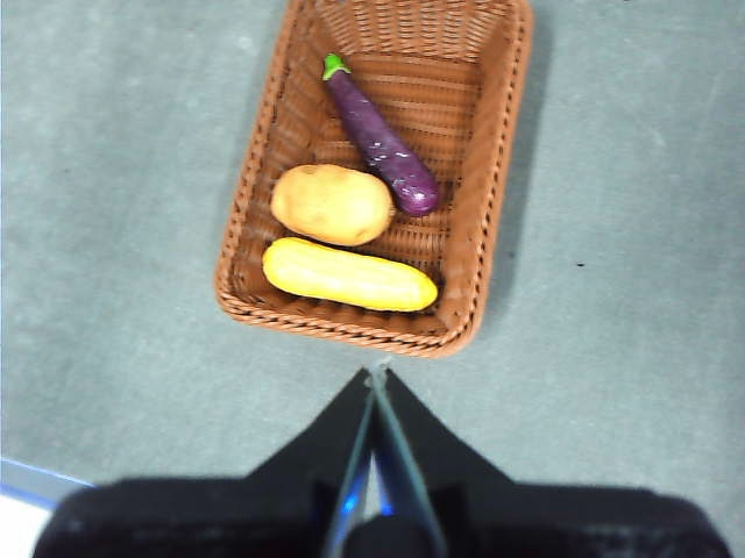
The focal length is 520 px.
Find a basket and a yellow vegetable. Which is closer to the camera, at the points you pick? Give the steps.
Basket: at (440, 64), depth ≈ 45.5 cm
Yellow vegetable: at (304, 267), depth ≈ 38.1 cm
Compare the depths: 38.1 < 45.5
Closer to the camera: yellow vegetable
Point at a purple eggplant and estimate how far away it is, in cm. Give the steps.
Pixel: (391, 159)
Edges: (358, 148), (389, 126)
Apparent span = sqrt((389 - 358)^2 + (148 - 126)^2) = 38 px
True span ≈ 2.9 cm
Distance = focal length * true span / apparent span = 520 * 2.9 / 38 = 39.7 cm
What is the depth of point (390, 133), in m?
0.400
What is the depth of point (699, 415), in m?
0.380
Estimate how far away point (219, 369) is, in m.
0.428
